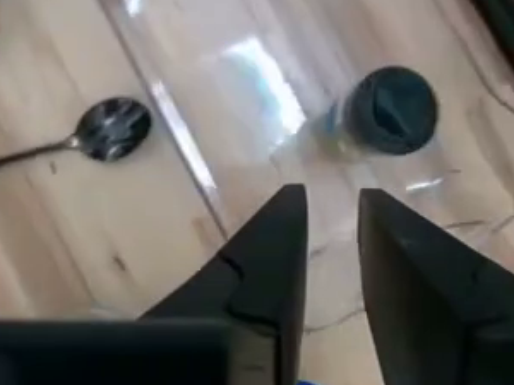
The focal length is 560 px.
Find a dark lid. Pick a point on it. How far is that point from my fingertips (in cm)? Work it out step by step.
Where the fingertips would meet: pixel (335, 210), depth ≈ 10.9 cm
Dark lid: pixel (391, 112), depth ≈ 27.4 cm
Ahead = object depth - fingertip depth = 27.4 - 10.9 = 16.5 cm
Right of the fingertips ≈ 4.3 cm
Down from the fingertips ≈ -2.0 cm
Straight-line distance = √(ahead² + right² + down²) = √(16.5² + 4.3² + (-2.0)²) = 17.2 cm
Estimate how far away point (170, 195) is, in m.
0.364
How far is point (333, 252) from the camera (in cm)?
37.1
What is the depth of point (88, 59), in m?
0.369
